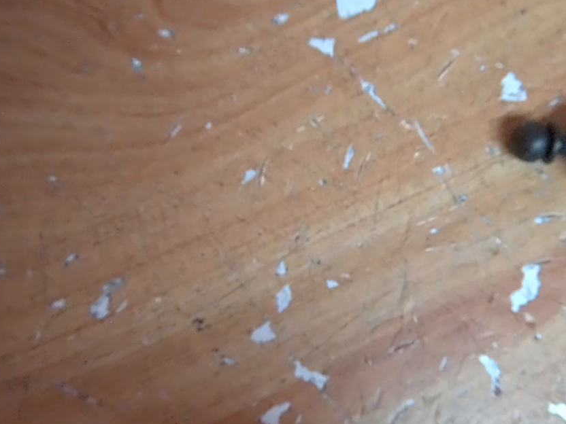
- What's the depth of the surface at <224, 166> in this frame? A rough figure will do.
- About 10cm.
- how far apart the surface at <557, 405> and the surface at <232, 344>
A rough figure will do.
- About 8cm.
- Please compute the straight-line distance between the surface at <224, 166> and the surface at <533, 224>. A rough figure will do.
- About 7cm.
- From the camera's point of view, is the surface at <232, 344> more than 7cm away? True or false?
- True.
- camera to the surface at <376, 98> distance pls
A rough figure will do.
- About 11cm.
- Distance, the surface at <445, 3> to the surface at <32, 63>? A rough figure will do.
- About 9cm.
